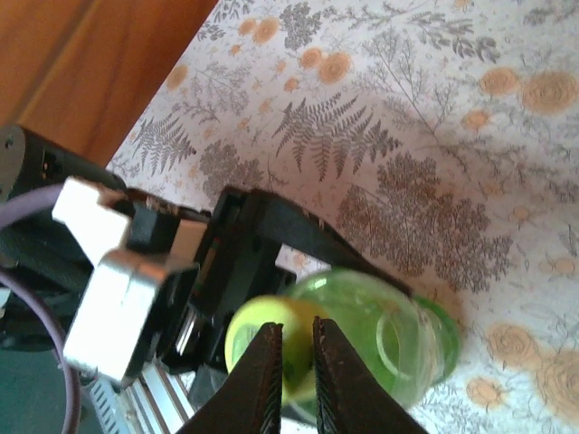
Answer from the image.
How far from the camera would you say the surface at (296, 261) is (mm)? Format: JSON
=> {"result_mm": 360}
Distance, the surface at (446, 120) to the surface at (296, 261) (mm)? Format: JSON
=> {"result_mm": 195}
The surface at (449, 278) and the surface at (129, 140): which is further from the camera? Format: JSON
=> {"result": "surface at (129, 140)"}
